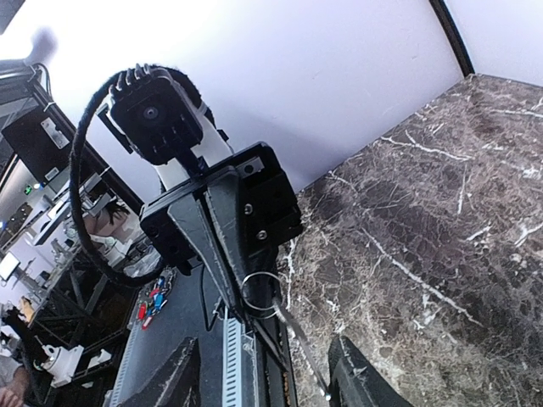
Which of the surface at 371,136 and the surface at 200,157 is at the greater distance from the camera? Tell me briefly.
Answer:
The surface at 371,136 is the farther one.
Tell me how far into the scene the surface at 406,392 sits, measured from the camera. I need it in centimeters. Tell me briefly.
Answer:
About 24.2 cm from the camera.
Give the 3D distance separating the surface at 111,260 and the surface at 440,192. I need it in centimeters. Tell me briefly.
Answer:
Roughly 137.9 cm.
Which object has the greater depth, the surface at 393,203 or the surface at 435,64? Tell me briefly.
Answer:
The surface at 435,64 is farther.
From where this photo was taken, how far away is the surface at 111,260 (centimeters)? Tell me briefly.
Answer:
About 127.9 cm.
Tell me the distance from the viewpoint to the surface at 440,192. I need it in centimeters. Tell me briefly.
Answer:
The depth is 42.2 cm.
